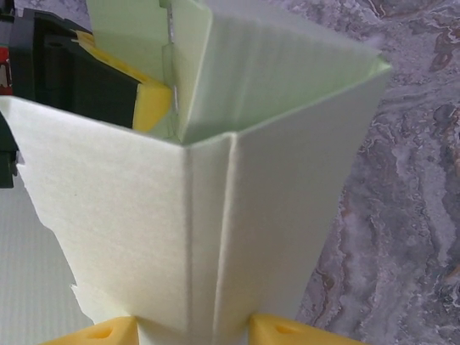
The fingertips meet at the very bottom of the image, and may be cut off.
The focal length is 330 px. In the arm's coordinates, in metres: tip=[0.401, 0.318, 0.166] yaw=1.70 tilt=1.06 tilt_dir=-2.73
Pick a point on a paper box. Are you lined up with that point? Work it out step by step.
Paper box: at (189, 225)
Where the gripper would land, going straight down: (193, 329)
Error right in the picture ≈ 0.017 m
Error up in the picture ≈ 0.012 m
Picture right, in the arm's axes = (cos(yaw), sin(yaw)) = (cos(1.70), sin(1.70)) = (-0.129, 0.992)
Picture up, in the arm's axes = (-sin(yaw), cos(yaw)) = (-0.992, -0.129)
Move = error right · picture right + error up · picture up = 0.017 · (-0.129, 0.992) + 0.012 · (-0.992, -0.129) = (-0.014, 0.015) m
New position = tip + move = (0.401, 0.318) + (-0.014, 0.015) = (0.387, 0.333) m
Distance to move = √((-0.014)² + 0.015²) = 0.021 m
Lined up (within 0.02 m)? 0.021 ≥ 0.02, so no
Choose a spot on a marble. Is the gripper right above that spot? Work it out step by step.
Marble: at (384, 288)
Where the gripper would land, going straight down: (193, 329)
Error right in the picture ≈ 0.060 m
Error up in the picture ≈ 0.042 m
Picture right, in the arm's axes = (cos(yaw), sin(yaw)) = (cos(1.70), sin(1.70)) = (-0.129, 0.992)
Picture up, in the arm's axes = (-sin(yaw), cos(yaw)) = (-0.992, -0.129)
Move = error right · picture right + error up · picture up = 0.060 · (-0.129, 0.992) + 0.042 · (-0.992, -0.129) = (-0.049, 0.054) m
New position = tip + move = (0.401, 0.318) + (-0.049, 0.054) = (0.352, 0.372) m
Distance to move = √((-0.049)² + 0.054²) = 0.073 m
Lined up (within 0.02 m)? 0.073 ≥ 0.02, so no
